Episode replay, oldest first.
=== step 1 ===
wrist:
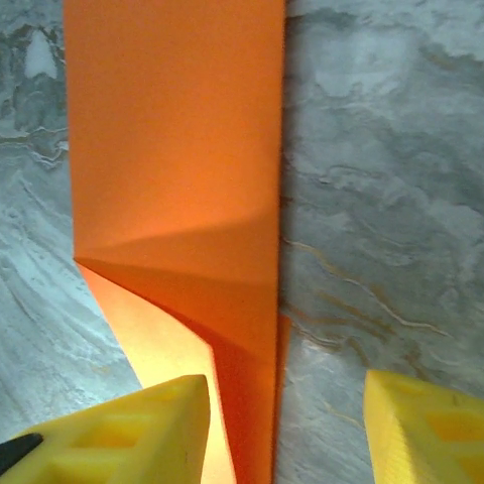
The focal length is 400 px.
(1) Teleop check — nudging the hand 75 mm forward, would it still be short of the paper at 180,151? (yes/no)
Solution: no
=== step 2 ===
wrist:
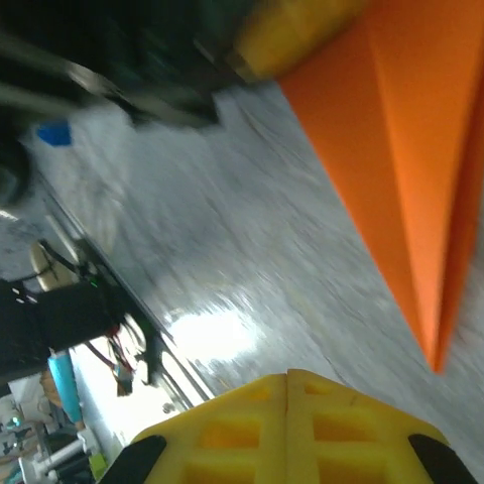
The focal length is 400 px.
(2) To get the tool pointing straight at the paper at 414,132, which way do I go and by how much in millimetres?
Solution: right: 36; up: 53
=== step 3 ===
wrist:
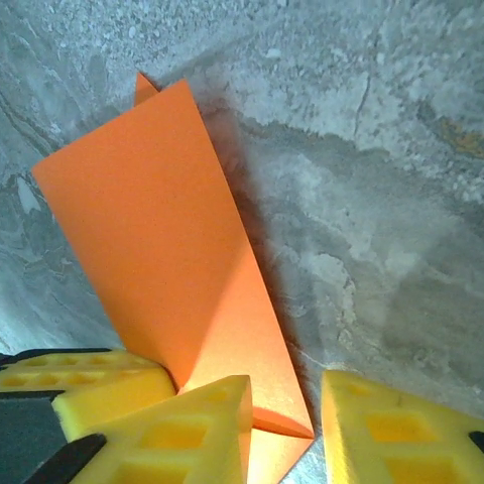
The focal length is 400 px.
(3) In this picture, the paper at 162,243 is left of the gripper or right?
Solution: left
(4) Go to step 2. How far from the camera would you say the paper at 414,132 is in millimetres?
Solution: 111
